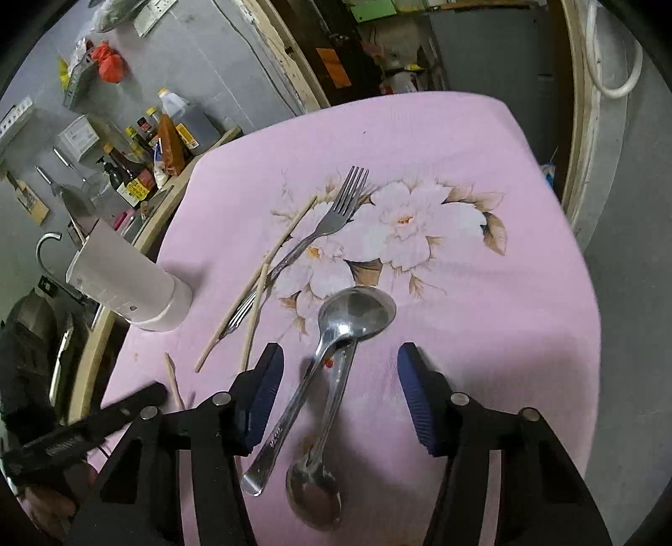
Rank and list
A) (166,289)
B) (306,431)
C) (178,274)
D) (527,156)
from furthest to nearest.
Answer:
(178,274)
(166,289)
(527,156)
(306,431)

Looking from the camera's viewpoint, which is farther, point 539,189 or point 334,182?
point 334,182

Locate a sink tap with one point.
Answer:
(39, 248)

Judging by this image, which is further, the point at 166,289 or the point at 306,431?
the point at 166,289

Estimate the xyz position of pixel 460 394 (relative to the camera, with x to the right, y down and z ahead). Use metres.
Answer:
(0.043, 0.039, 0.077)

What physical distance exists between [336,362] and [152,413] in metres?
0.095

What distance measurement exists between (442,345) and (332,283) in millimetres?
82

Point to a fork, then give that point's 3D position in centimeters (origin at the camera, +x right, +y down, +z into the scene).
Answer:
(332, 219), at (-0.4, -5.3, 20.7)

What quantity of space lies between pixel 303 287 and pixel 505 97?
3.270 ft

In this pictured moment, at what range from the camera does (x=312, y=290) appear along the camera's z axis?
17.4 cm

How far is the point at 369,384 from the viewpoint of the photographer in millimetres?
122

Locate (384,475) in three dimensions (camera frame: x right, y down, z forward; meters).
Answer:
(0.021, 0.088, 0.092)

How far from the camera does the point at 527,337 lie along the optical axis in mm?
99

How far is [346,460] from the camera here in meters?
0.103

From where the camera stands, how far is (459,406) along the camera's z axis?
2.82 inches

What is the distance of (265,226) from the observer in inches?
9.60

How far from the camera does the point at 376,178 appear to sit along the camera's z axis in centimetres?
21.3

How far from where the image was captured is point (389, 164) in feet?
0.710

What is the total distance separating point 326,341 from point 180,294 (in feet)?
0.583
